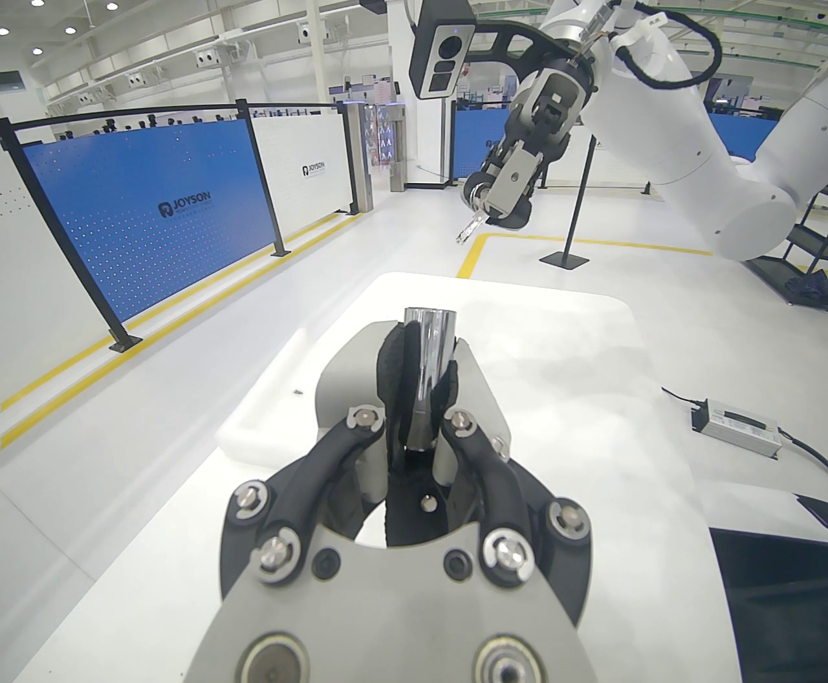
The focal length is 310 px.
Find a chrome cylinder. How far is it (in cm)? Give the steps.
Pixel: (427, 337)
Endpoints: (430, 308), (430, 447)
Apparent size = 447 − 308 = 139 px
Physical size ≈ 4.9 cm
Distance from the camera = focal length × physical size ÷ apparent size = 310 × 4.9 ÷ 139 = 10.9 cm
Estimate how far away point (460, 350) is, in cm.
11.8
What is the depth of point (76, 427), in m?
1.291
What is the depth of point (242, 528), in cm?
6.9
